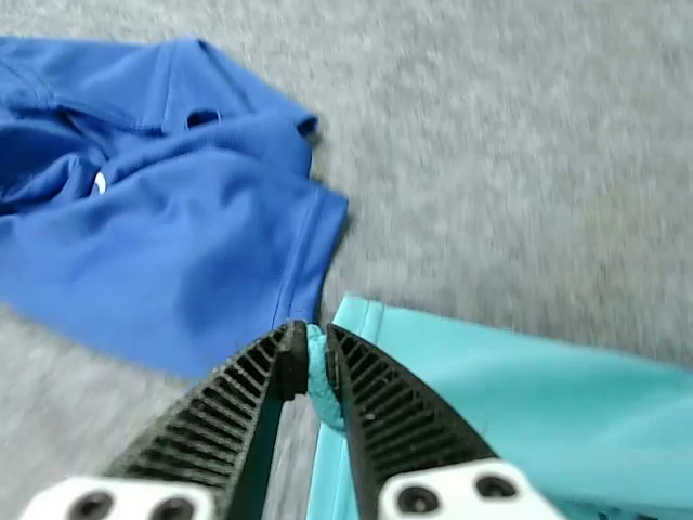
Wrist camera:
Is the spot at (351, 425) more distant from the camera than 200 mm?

Nope.

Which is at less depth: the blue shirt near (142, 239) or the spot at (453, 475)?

The spot at (453, 475).

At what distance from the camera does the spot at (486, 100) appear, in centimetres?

27.2 cm.

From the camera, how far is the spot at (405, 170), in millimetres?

268 mm.

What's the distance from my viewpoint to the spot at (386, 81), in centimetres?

28.0 cm.

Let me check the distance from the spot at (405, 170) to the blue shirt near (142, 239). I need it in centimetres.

14.1 cm.

